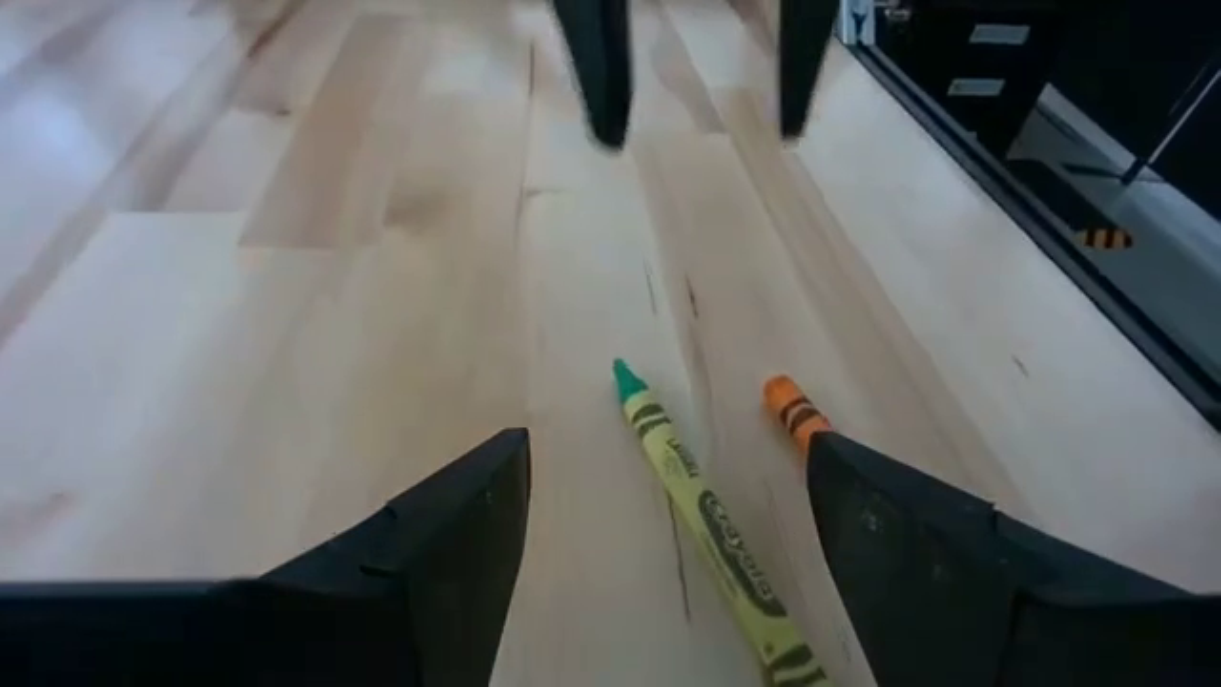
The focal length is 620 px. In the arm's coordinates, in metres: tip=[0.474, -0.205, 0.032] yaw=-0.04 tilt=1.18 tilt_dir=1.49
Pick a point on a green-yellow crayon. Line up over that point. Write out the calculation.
Green-yellow crayon: at (710, 514)
Where the gripper would land: (651, 545)
Gap right in the picture ≈ 0.013 m
Gap up in the picture ≈ 0.005 m
Picture right, in the arm's axes = (cos(yaw), sin(yaw)) = (cos(-0.04), sin(-0.04)) = (0.999, -0.040)
Picture up, in the arm's axes = (-sin(yaw), cos(yaw)) = (0.040, 0.999)
Move = gap right × picture right + gap up × picture up = 0.013 × (0.999, -0.040) + 0.005 × (0.040, 0.999) = (0.013, 0.004) m
Goal = tip + move = (0.474, -0.205) + (0.013, 0.004) = (0.487, -0.201) m
Length of the move = √(0.013² + 0.004²) = 0.014 m
Lined up to begin with (within 0.02 m)? 0.014 < 0.02, so yes
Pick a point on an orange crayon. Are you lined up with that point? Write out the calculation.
Orange crayon: at (790, 407)
Where the gripper would land: (651, 545)
Gap right in the picture ≈ 0.037 m
Gap up in the picture ≈ 0.036 m
Picture right, in the arm's axes = (cos(yaw), sin(yaw)) = (cos(-0.04), sin(-0.04)) = (0.999, -0.040)
Picture up, in the arm's axes = (-sin(yaw), cos(yaw)) = (0.040, 0.999)
Move = gap right × picture right + gap up × picture up = 0.037 × (0.999, -0.040) + 0.036 × (0.040, 0.999) = (0.038, 0.034) m
Goal = tip + move = (0.474, -0.205) + (0.038, 0.034) = (0.512, -0.171) m
Length of the move = √(0.038² + 0.034²) = 0.051 m
Lined up (within 0.02 m)? 0.051 ≥ 0.02, so no
